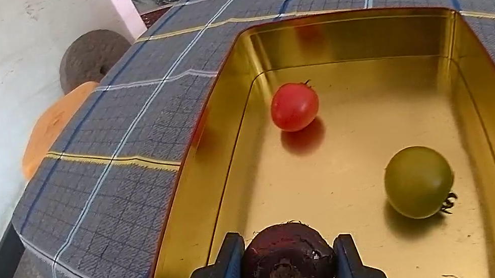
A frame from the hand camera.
Question: If a tape measure were stretched from the red tomato-like fruit @ (295, 102) to the green round fruit @ (418, 178), which way would it unroll in the image, left or right?
Answer: right

Question: If the red tomato-like fruit @ (295, 102) stays put and the green round fruit @ (418, 178) is nudged so they touch, which way is the green round fruit @ (418, 178) nudged, left or right, as the camera sees it?
Answer: left

